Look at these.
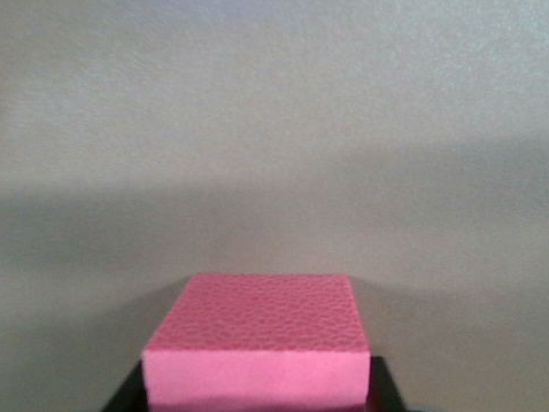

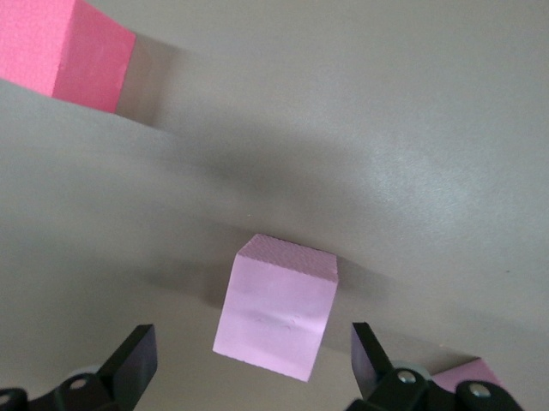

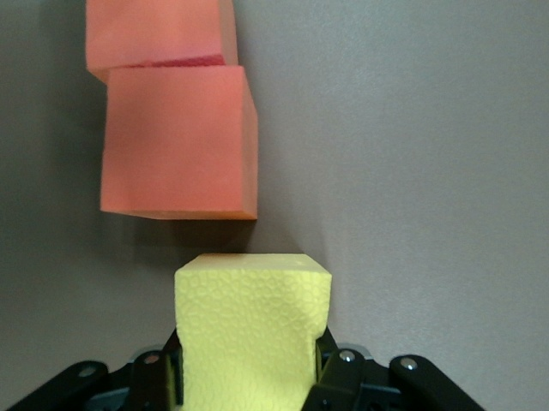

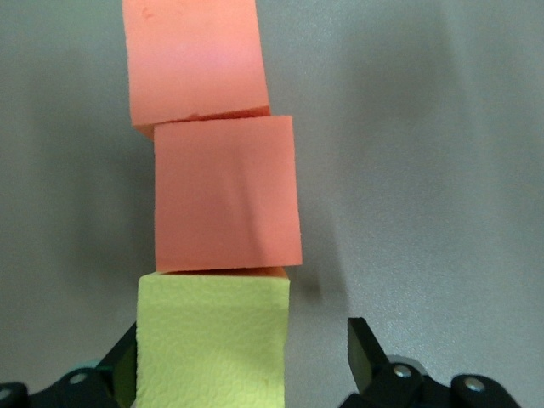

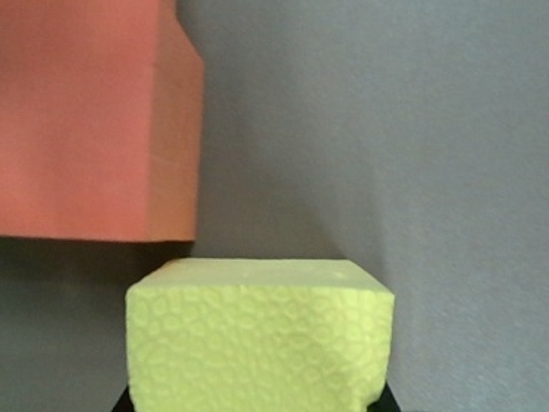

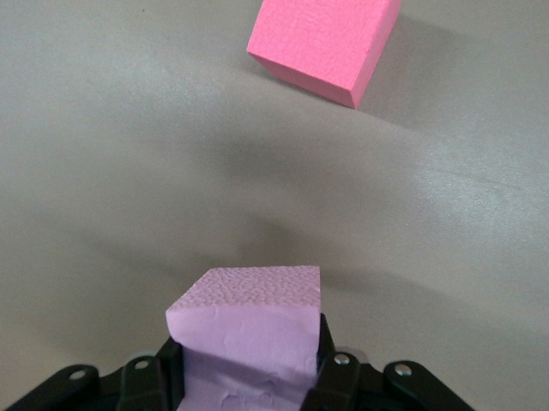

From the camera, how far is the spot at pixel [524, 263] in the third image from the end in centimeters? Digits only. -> 17.9
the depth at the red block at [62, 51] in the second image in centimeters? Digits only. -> 19.1
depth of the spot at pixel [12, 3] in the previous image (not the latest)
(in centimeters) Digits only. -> 13.9
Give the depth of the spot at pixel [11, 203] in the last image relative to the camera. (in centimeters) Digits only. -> 30.4
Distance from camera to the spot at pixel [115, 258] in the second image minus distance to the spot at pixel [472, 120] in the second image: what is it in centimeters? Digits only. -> 4.9
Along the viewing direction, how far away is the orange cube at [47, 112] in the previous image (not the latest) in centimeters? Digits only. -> 13.6
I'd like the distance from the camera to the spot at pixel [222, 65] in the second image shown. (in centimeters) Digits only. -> 23.6
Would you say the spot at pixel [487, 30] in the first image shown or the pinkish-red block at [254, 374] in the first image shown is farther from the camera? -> spot at pixel [487, 30] in the first image shown
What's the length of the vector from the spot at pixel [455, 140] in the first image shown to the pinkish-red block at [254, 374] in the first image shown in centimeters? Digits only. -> 10.8
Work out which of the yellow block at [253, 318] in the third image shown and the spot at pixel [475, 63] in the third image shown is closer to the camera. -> yellow block at [253, 318] in the third image shown
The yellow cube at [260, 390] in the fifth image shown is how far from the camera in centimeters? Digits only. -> 12.4
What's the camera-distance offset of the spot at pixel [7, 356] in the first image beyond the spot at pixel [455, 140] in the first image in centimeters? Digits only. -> 2.6
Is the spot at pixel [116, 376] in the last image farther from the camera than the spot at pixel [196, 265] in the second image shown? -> no
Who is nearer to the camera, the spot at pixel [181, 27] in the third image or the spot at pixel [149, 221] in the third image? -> spot at pixel [181, 27] in the third image
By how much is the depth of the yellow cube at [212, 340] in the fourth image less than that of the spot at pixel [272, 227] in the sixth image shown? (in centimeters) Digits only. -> 11.9
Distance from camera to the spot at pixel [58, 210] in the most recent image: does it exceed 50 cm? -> no
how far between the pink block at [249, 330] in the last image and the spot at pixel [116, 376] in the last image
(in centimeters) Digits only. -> 4.8
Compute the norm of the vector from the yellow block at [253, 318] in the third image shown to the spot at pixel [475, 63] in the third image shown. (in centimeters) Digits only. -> 18.9
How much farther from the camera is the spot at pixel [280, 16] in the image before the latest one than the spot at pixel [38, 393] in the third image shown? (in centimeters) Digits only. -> 9.6
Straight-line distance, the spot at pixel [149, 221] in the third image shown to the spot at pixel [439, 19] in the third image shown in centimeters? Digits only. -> 20.8
